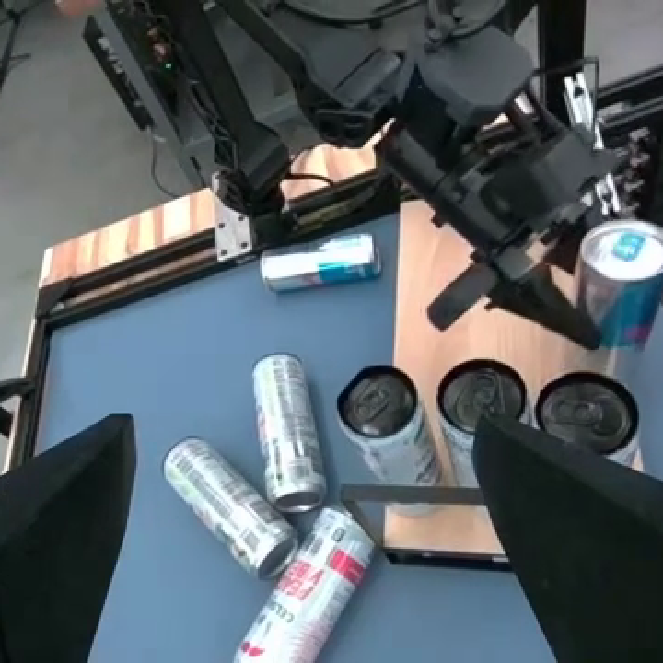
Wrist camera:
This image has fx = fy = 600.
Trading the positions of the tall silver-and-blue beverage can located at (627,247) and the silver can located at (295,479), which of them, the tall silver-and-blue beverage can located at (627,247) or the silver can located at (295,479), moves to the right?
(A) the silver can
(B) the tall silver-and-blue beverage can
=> (A) the silver can
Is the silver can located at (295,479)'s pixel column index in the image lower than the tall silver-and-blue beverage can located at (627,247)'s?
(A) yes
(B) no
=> (A) yes
